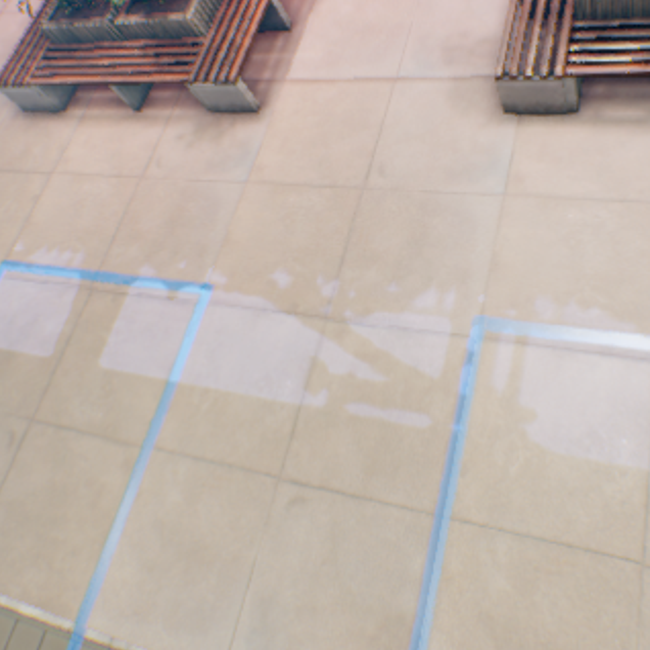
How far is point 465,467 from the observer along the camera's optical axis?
5.47 meters

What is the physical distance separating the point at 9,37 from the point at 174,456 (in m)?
8.04

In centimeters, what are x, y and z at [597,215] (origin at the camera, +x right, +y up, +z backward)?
(254, 102, -571)

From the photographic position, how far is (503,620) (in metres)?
5.00

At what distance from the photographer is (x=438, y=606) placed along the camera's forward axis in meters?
5.22

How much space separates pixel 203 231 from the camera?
7520mm

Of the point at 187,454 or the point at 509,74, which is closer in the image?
the point at 509,74

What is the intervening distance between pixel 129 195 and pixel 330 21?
3337mm

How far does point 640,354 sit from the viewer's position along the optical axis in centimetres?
518

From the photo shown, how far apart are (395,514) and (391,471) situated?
1.10 ft

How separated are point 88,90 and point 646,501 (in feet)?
28.3

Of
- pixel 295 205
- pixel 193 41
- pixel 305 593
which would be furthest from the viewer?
pixel 193 41

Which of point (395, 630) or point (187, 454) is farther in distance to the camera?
point (187, 454)

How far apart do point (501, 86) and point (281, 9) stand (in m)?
3.40

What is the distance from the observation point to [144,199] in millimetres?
8080

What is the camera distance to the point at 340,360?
6.26m

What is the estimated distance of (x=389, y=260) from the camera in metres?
6.43

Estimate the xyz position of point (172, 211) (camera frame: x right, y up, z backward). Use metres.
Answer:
(-1.74, 1.38, -7.82)

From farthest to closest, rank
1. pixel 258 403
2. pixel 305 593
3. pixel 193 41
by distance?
1. pixel 193 41
2. pixel 258 403
3. pixel 305 593

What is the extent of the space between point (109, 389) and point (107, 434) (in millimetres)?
469

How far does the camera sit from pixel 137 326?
291 inches

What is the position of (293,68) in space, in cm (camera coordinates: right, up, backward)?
(-38, 325, -794)
